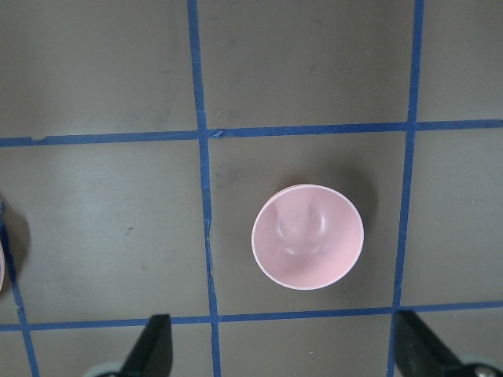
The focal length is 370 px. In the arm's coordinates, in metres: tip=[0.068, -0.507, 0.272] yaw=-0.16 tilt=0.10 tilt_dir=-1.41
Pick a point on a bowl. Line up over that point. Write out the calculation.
Bowl: pixel (308, 236)
Going straight down, the gripper lands at: (257, 192)
Gap right in the picture ≈ 0.060 m
Gap up in the picture ≈ -0.055 m
Picture right, in the arm's axes = (cos(yaw), sin(yaw)) = (cos(-0.16), sin(-0.16)) = (0.987, -0.159)
Picture up, in the arm's axes = (-sin(yaw), cos(yaw)) = (0.159, 0.987)
Move = gap right * picture right + gap up * picture up = 0.060 * (0.987, -0.159) + (-0.055) * (0.159, 0.987) = (0.050, -0.064) m
Target = tip + move = (0.068, -0.507) + (0.050, -0.064) = (0.118, -0.571) m
Distance to move = sqrt(0.050^2 + (-0.064)^2) = 0.081 m
Already lined up (within 0.02 m)? 0.081 >= 0.02, so no
